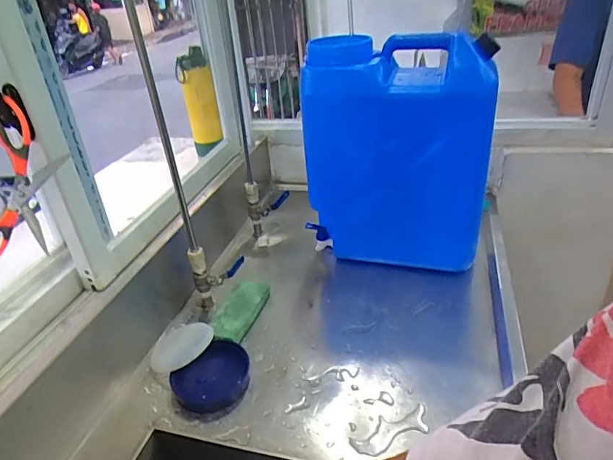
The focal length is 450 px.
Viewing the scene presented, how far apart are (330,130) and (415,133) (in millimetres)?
156

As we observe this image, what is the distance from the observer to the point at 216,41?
103.7 centimetres

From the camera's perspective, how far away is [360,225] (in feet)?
3.491

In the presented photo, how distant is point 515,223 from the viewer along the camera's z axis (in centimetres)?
107.4

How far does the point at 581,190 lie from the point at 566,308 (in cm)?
34.5

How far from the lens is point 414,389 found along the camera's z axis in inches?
25.99

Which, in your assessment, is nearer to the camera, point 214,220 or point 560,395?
point 560,395

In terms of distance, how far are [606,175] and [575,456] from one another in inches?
39.36

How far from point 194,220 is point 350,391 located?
546 mm

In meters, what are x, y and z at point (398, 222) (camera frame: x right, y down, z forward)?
(0.218, -0.018, 1.056)

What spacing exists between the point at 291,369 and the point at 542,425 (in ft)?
1.696

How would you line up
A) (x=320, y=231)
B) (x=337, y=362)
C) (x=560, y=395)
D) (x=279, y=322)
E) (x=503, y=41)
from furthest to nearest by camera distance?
(x=503, y=41), (x=320, y=231), (x=279, y=322), (x=337, y=362), (x=560, y=395)

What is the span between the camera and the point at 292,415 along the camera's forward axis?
63.7cm

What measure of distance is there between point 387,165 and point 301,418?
1.645 feet

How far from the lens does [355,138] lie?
2.746ft

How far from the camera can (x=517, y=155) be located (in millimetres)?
1028

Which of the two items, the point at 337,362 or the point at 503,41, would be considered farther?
the point at 503,41

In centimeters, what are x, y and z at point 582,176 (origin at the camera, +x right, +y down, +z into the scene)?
(62.5, -12.1, 101.8)

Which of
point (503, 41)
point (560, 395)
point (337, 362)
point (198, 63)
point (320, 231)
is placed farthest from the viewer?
point (503, 41)

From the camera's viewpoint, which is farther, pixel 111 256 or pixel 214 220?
pixel 214 220

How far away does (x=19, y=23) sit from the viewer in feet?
1.768

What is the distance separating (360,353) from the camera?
726 millimetres

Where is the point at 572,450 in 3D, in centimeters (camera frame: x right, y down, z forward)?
(13.4, 11.1, 22.6)
